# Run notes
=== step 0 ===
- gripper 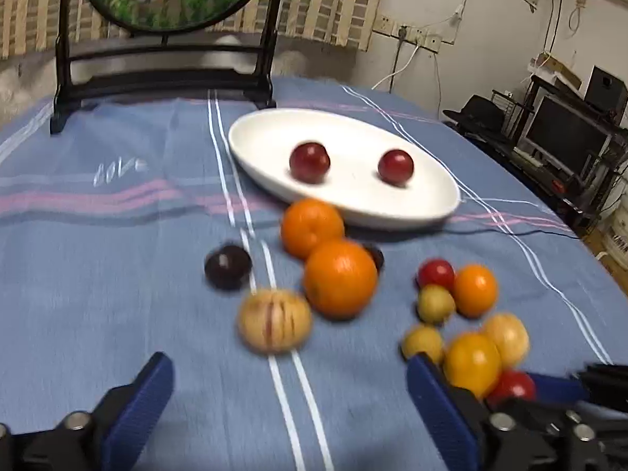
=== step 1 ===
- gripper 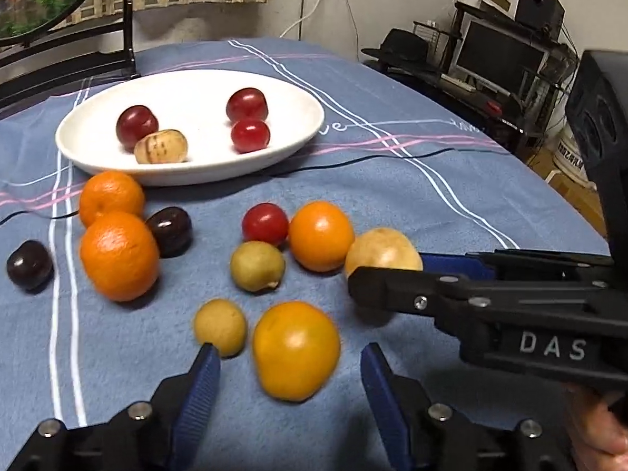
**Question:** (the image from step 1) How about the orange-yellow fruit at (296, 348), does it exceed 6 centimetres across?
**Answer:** No.

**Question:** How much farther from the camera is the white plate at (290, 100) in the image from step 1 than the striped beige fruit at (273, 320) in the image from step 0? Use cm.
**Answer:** 16.5 centimetres.

